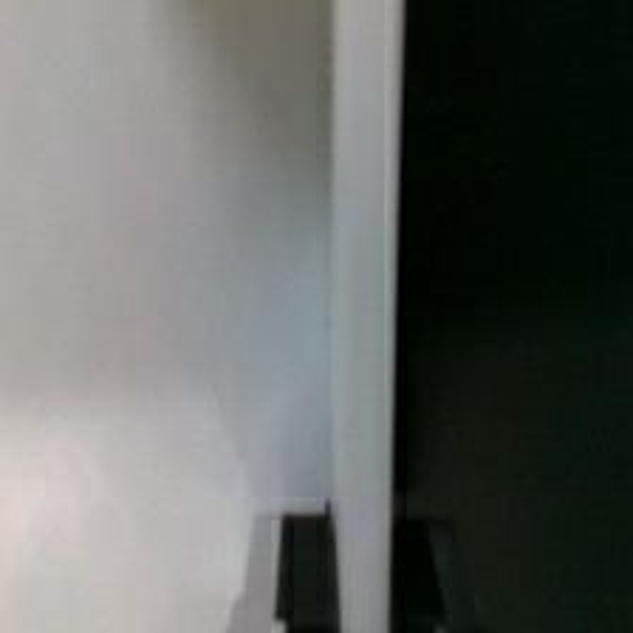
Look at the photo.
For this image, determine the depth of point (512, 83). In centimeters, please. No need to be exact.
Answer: 9 centimeters
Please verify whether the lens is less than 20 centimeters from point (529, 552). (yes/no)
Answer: yes
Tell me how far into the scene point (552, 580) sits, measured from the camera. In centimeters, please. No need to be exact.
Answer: 12 centimeters
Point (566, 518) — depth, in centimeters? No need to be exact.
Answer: 11 centimeters
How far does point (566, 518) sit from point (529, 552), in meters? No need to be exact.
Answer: 0.01 meters
